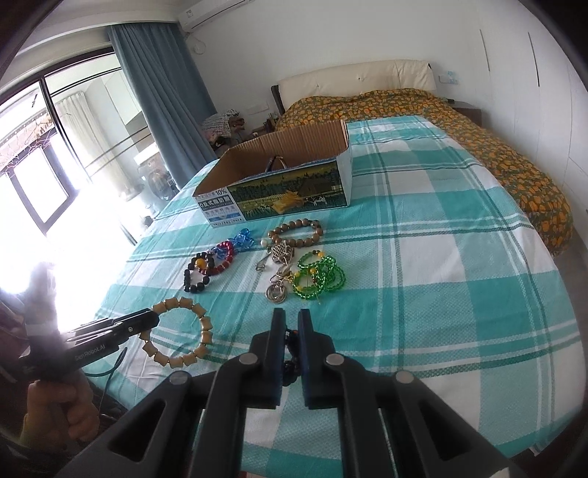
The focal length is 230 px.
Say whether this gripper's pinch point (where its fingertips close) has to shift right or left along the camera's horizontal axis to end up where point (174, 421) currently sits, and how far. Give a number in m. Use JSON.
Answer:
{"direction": "left", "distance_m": 0.032}

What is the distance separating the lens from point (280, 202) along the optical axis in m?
0.363

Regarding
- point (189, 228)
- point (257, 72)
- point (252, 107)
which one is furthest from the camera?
point (252, 107)

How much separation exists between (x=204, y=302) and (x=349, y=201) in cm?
26.4

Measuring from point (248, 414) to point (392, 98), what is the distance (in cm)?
235.0

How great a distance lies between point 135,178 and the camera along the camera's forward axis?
247.9 cm

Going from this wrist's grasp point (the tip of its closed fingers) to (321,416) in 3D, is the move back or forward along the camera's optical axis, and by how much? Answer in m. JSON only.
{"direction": "forward", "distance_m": 0.026}

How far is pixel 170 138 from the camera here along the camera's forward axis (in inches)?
61.14

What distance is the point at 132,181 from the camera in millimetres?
2516

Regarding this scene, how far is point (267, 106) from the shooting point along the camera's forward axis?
220.8 centimetres

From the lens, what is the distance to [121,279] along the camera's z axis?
0.445 metres

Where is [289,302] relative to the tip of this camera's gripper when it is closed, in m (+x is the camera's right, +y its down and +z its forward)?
(-0.002, 0.018, 0.125)

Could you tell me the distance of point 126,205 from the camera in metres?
2.469

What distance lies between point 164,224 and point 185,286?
1.109ft

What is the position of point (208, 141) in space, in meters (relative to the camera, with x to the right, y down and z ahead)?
(-0.827, -1.148, 1.978)

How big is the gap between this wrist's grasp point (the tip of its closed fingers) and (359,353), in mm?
100

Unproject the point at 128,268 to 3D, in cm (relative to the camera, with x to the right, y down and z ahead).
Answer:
(-41.3, 3.7, 46.9)

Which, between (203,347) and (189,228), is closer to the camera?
(203,347)

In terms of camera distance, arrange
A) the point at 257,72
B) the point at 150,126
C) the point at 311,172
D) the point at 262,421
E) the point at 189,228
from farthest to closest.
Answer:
the point at 257,72, the point at 150,126, the point at 189,228, the point at 311,172, the point at 262,421

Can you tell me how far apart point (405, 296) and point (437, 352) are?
2.75 inches

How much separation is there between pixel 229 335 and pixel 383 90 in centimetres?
238.7

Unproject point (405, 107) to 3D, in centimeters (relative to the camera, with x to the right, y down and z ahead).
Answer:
(102.8, -129.8, 149.7)

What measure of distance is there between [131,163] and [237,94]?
168.0 cm

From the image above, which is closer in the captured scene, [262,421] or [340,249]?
[262,421]

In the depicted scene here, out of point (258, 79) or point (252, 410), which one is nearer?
point (252, 410)

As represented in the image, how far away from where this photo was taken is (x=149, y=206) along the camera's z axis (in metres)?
2.625

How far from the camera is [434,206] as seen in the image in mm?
278
